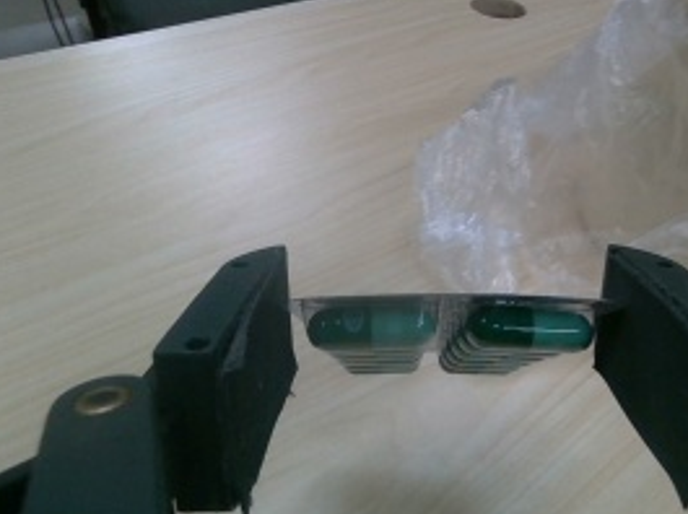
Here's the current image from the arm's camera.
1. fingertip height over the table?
0.103m
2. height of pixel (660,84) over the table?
0.091m
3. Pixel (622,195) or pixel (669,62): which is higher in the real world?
pixel (669,62)
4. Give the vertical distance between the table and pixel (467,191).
0.046m
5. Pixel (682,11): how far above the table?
0.116m
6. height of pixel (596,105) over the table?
0.072m
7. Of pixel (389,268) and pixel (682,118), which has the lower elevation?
pixel (389,268)
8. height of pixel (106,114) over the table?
0.000m
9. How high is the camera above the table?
0.187m
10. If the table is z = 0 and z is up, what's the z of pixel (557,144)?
0.056m
